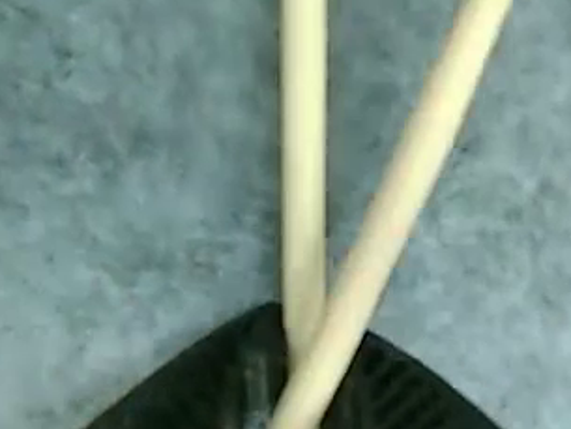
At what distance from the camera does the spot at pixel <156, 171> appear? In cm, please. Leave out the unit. 11.5
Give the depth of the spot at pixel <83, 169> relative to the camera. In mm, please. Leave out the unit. 115
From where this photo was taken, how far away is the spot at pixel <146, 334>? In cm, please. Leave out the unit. 12.2
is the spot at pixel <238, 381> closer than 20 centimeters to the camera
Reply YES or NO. YES
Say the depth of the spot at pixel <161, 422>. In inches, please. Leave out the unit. 4.0
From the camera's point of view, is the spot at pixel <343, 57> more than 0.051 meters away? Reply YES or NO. YES
